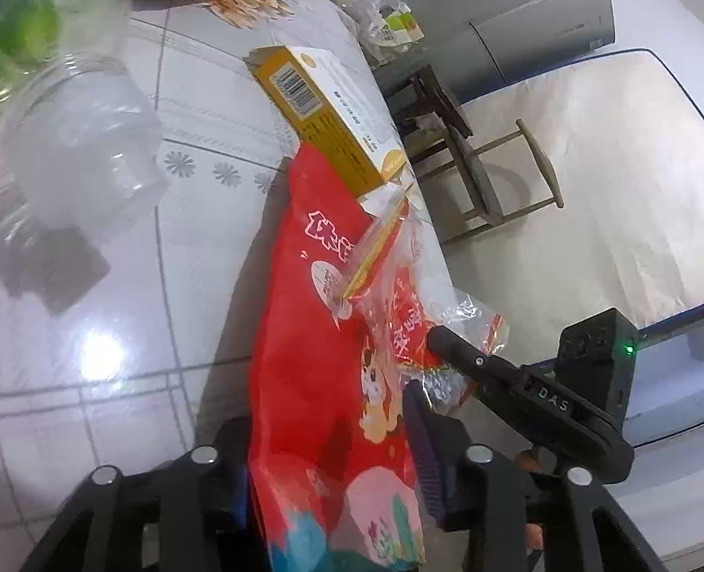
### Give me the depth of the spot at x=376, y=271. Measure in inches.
7.0 inches

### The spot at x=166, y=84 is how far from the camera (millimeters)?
131 millimeters

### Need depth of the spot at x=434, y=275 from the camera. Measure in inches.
11.6 inches

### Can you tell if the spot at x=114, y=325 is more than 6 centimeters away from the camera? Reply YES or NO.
YES

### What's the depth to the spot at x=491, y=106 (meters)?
1.629 meters

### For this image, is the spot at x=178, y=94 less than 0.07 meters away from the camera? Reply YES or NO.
NO

